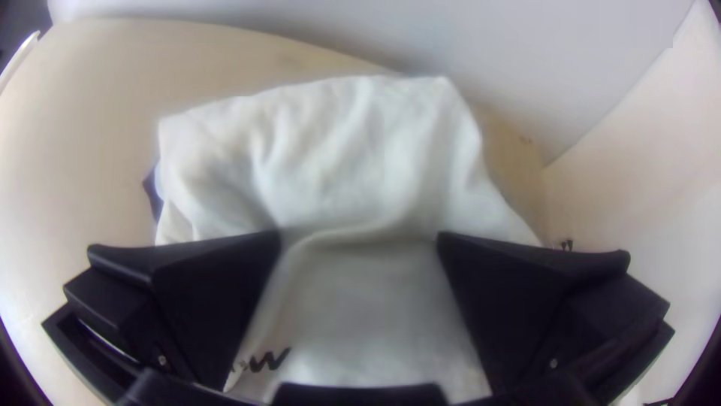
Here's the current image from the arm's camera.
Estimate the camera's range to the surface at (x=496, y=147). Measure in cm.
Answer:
25.2
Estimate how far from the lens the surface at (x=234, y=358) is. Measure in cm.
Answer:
6.4
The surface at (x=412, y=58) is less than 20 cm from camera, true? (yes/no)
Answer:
No
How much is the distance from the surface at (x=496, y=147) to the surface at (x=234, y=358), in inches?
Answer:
11.1
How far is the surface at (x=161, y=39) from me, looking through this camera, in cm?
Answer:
22.0
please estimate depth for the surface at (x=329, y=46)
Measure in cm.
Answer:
44.7
